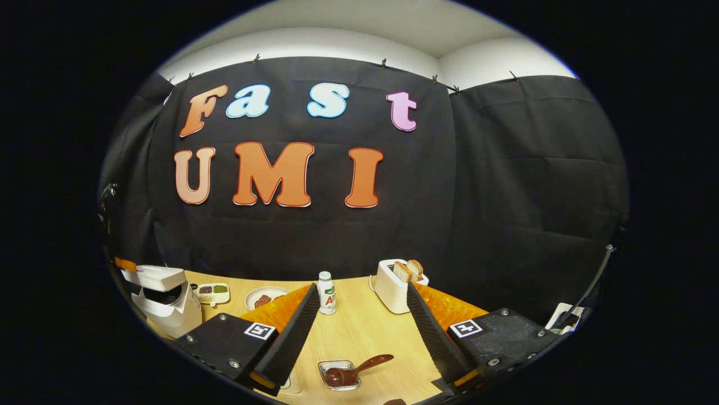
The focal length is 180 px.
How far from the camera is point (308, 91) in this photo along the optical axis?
0.670 meters

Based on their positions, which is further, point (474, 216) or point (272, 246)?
point (474, 216)

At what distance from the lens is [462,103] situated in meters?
0.855

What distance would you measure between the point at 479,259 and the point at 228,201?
4.268 feet

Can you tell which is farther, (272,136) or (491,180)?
(491,180)

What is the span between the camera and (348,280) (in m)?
0.748

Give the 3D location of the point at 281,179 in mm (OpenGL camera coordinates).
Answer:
(-345, 134, -723)

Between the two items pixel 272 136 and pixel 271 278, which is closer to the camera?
pixel 272 136

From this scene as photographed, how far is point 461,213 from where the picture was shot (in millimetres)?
936

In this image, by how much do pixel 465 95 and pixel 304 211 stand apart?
1262mm

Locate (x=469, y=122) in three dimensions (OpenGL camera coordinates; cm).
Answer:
(65.8, 57.7, -83.4)

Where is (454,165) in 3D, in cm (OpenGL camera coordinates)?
(57.2, 28.8, -98.2)

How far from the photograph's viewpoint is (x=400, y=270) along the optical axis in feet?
1.824

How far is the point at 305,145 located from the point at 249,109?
1.215 ft

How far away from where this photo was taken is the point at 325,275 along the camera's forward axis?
48.6 centimetres

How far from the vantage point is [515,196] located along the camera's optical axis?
2.044 feet

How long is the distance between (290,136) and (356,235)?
61.6 cm

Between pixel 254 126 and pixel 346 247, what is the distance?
31.40 inches

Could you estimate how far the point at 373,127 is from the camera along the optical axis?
80.4 centimetres

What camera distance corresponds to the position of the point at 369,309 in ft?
1.753

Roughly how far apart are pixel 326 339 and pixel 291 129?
0.899 metres
